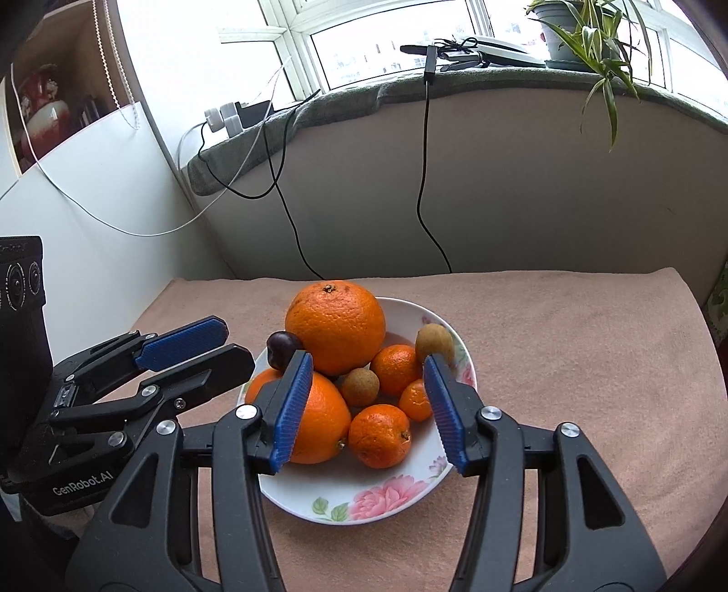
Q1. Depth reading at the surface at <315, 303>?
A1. 18.6 cm

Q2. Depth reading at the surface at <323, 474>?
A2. 15.6 cm

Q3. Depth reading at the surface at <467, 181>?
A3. 33.7 cm

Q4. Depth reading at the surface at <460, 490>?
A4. 13.5 cm

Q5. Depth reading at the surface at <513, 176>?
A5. 31.2 cm

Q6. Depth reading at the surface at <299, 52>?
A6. 81.9 cm

